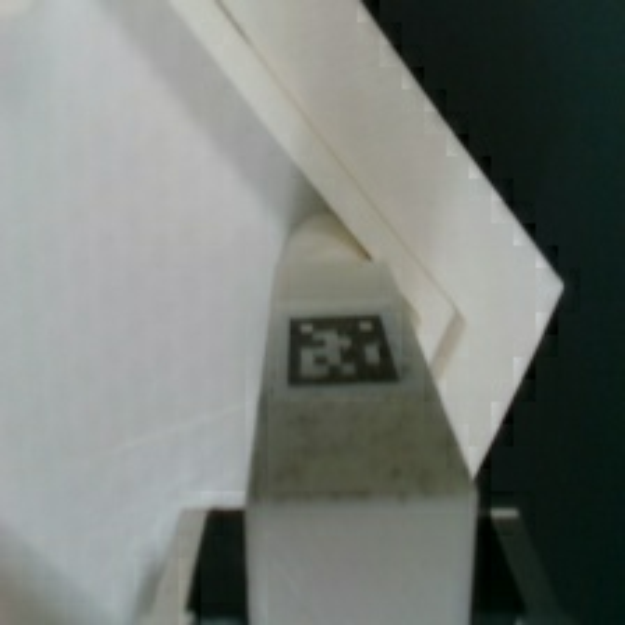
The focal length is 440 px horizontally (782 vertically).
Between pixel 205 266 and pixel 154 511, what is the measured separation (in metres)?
0.06

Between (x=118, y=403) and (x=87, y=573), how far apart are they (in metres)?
0.04

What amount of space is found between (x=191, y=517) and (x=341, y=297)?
0.04m

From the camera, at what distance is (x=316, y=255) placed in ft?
0.39

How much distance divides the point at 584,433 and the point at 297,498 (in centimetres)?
14.4

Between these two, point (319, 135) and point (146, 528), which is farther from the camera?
point (146, 528)

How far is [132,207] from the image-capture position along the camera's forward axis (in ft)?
0.46

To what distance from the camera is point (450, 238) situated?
118mm

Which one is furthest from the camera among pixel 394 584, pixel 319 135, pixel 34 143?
pixel 34 143

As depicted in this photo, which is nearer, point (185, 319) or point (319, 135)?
point (319, 135)

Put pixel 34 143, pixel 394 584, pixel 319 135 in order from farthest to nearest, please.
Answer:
pixel 34 143
pixel 319 135
pixel 394 584

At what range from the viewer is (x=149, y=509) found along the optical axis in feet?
0.52

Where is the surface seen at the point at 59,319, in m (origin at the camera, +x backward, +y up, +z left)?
(-0.145, -0.002, 0.084)

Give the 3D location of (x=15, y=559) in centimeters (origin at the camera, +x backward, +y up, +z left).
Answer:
(-15.8, -5.1, 10.8)

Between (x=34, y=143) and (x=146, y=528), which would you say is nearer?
(x=34, y=143)

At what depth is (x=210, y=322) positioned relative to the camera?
0.481 ft

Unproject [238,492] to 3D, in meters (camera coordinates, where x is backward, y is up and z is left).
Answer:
(-0.158, -0.037, 0.028)

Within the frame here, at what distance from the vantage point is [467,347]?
0.12 m

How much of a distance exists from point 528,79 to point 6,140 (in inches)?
6.36

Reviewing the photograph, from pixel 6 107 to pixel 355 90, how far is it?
0.346 feet

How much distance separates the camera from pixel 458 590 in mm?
63

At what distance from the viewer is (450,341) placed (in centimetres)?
12.3

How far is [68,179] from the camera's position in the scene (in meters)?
0.14
